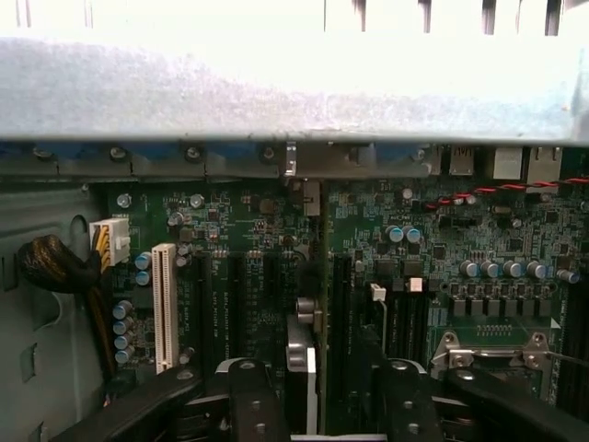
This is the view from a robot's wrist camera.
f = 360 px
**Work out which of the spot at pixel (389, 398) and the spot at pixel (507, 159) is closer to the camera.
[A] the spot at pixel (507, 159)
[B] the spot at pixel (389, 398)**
[B]

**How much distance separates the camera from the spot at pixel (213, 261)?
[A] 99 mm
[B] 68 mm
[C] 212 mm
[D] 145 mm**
[C]

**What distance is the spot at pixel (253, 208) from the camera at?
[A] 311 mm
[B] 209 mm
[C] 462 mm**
[B]

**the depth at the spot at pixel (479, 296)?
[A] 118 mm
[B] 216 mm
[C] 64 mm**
[B]

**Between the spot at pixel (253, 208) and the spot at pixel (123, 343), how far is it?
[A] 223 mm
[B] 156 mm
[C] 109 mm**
[C]

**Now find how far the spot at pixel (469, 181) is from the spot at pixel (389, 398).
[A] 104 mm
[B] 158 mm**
[B]

